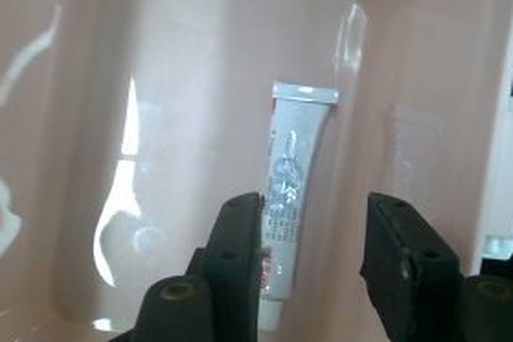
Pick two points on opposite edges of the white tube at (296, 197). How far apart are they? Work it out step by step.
Actual size: about 11.6 cm
Endpoints: (289, 297), (305, 88)
Size in the image = sqrt((305 - 289)^2 + (297 - 88)^2) = 210 px
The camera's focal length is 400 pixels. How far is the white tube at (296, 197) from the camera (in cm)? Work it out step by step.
Depth = focal length * actual size / size in the image = 400 * 11.6 / 210 = 22.1 cm
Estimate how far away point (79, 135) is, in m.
0.21
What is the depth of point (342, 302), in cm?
21.1
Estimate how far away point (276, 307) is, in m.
0.22
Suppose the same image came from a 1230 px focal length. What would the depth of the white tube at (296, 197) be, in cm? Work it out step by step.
Depth = focal length * actual size / size in the image = 1230 * 11.6 / 210 = 67.9 cm
